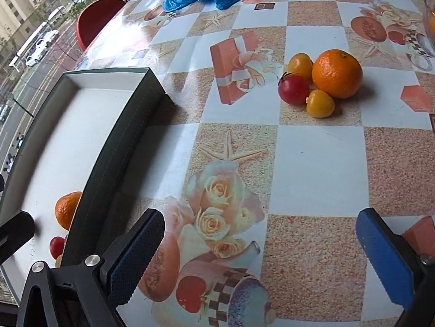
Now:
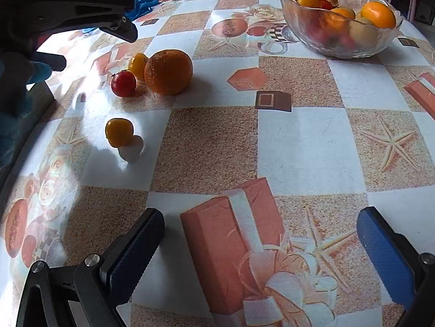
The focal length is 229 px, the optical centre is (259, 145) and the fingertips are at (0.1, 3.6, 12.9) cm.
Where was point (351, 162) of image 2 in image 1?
out of view
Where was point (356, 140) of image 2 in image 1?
out of view
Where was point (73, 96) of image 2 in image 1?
[203, 94]
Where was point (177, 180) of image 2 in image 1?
[393, 203]
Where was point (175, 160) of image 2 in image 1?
[386, 184]
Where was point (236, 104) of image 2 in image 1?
[419, 127]
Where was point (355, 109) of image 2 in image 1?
out of view
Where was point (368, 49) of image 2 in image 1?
out of view
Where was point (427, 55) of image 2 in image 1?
out of view
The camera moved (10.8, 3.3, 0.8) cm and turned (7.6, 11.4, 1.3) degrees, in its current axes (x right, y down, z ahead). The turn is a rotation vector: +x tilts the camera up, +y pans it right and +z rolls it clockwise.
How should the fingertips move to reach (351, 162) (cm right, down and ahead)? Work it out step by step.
Same point in image 1: out of view, so can't triangulate
Depth ≈ 13.1 cm
Right of the camera ≈ 5.6 cm
Down from the camera ≈ 1.0 cm
From the fingertips = (right, down, depth) - fingertips = (5.6, 1.0, 13.1) - (0.1, 3.6, 12.9) = (5.5, -2.6, 0.2) cm
Between the fingers? no
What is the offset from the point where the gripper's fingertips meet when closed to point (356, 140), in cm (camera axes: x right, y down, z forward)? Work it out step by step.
Same point in image 1: out of view, so can't triangulate
Depth ≈ 14.0 cm
Right of the camera ≈ 6.3 cm
Down from the camera ≈ -0.3 cm
From the fingertips = (right, down, depth) - fingertips = (6.3, -0.3, 14.0) - (0.1, 3.6, 12.9) = (6.2, -3.9, 1.1) cm
Between the fingers? no
